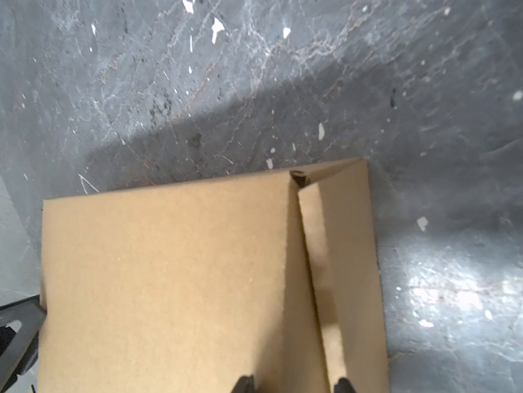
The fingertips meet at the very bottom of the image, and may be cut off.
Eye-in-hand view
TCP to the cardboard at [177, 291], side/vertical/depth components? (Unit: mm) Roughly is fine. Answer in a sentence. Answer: The move is 54 mm to the left, 8 mm up and 39 mm forward.
